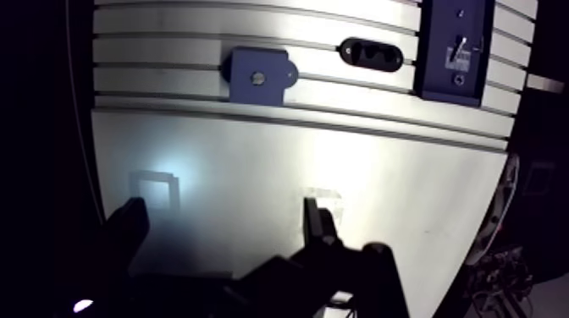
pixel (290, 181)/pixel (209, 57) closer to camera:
pixel (209, 57)
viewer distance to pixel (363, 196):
57.1 cm
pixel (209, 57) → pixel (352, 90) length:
23.1 cm
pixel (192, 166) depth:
53.6 cm
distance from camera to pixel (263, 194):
56.4 cm
